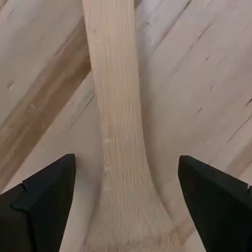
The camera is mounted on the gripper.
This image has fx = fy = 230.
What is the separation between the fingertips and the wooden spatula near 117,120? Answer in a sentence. The wooden spatula near 117,120 sits 0.025m from the gripper's fingertips.
